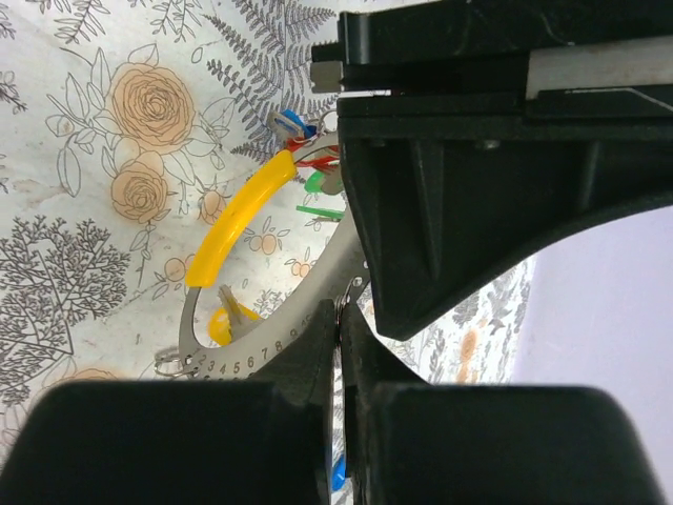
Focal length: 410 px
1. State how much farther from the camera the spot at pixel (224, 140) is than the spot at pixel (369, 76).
~125 millimeters
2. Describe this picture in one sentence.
A black gripper is positioned over a curved, numbered metal tool and some small colourful items on a cloth printed with flowers and ferns.
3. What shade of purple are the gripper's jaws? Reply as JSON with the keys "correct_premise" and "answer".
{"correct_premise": false, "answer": "The gripper's jaws are black, not purple."}
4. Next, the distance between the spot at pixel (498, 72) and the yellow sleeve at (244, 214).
~116 millimeters
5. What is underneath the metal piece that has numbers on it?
A patterned cloth is under it.
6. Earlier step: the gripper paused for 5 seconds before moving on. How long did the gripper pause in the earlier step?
5 seconds
